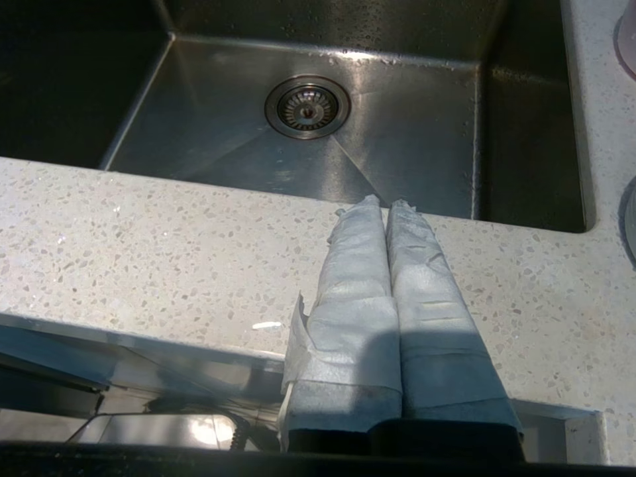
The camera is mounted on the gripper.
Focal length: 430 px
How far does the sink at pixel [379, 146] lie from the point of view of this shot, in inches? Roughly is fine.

22 in.

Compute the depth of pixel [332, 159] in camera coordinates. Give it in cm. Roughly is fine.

Around 56 cm.

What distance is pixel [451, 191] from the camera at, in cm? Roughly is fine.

Depth: 53 cm.

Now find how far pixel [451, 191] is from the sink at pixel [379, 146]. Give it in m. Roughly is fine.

0.11 m or so.

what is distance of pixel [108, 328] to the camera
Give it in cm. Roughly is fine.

23 cm.

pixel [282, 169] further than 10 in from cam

yes

